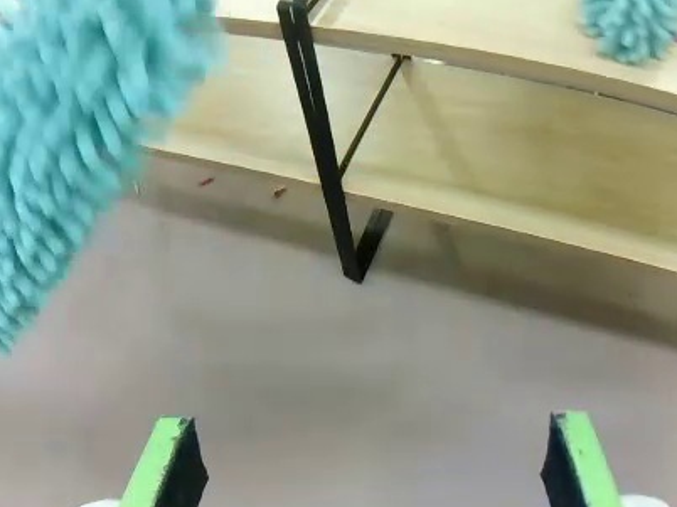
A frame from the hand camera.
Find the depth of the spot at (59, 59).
~216 mm.

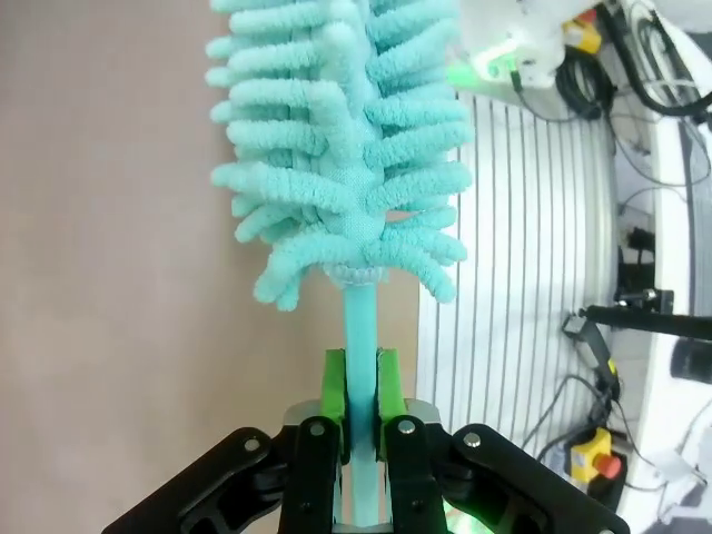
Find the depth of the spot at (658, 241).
~563 mm.

